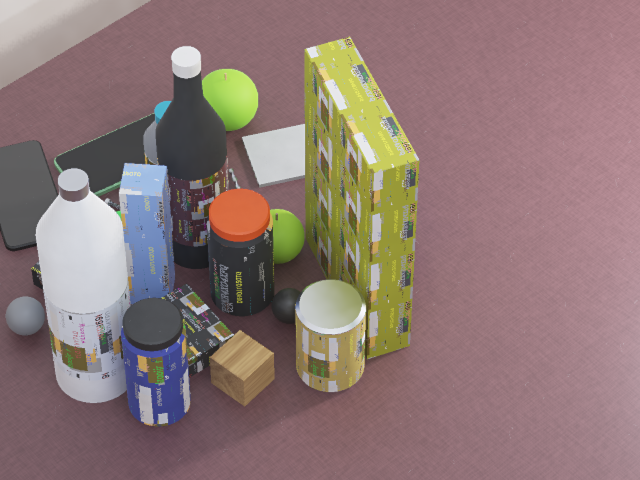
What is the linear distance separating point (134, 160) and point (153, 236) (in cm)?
24.3

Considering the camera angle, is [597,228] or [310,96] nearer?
[310,96]

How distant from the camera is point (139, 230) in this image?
245.5 centimetres

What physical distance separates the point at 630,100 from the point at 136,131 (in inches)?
23.35

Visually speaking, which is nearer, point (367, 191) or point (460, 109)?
point (367, 191)

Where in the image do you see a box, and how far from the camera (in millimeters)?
(147, 231), 2455 millimeters

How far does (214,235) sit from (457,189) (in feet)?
1.14

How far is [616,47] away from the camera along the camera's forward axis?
2816mm

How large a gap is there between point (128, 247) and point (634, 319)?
56.4 cm

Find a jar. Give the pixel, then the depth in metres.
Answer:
(156,362), 2.354 metres

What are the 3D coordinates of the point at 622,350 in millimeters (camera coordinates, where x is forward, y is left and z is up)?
(2514, -331, -121)

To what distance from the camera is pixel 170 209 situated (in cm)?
252.4

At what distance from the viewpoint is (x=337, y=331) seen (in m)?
2.39

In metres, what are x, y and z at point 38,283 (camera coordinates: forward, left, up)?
(2.563, 0.314, -0.049)

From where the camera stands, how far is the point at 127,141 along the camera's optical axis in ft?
8.87

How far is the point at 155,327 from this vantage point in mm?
2348

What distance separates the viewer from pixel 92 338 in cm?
238.2

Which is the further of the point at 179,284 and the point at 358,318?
the point at 179,284

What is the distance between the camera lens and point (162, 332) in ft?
7.69
